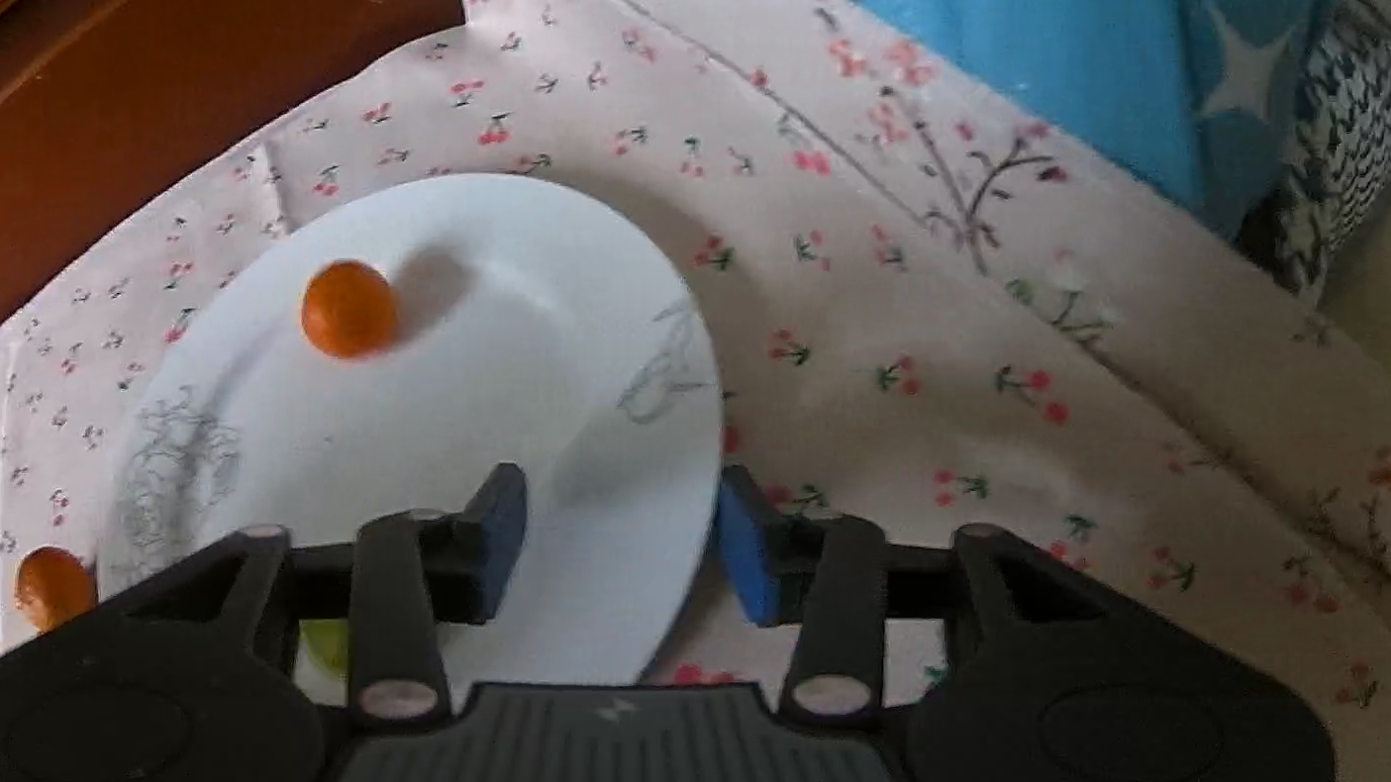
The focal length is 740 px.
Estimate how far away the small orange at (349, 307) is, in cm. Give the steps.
Actual size ≈ 2.9 cm
Edge pixels: (349, 260), (349, 357)
Size in pixels = 357 − 260 = 97 px
Distance = focal length × actual size ÷ size in pixels = 740 × 2.9 ÷ 97 = 22.1 cm
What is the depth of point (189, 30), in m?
0.276
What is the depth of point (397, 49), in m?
0.315
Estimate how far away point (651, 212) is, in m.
0.229
